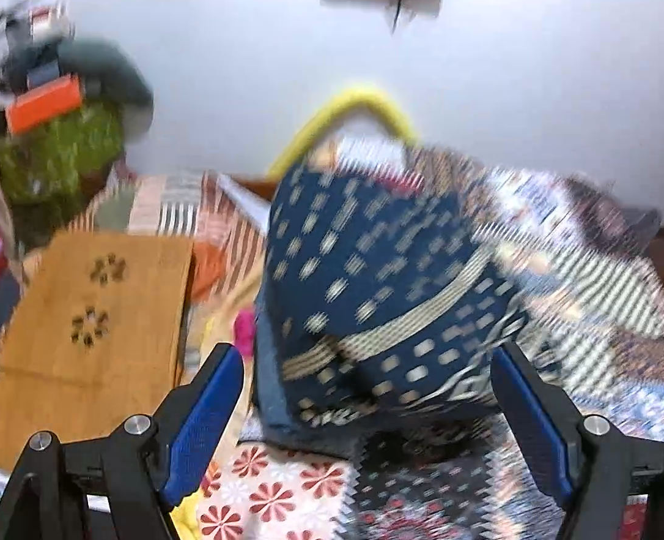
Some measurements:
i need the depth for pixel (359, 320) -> 9.5 inches
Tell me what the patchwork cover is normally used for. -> It is normally used to cover a bed or similar furniture.
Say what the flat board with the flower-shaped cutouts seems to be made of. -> It seems to be made of wood.
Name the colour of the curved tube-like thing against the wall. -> The curved tube-like thing is yellow.
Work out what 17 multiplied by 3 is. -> 51
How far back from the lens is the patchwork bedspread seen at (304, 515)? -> 11.6 inches
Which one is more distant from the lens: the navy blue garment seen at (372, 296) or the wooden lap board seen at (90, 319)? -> The wooden lap board
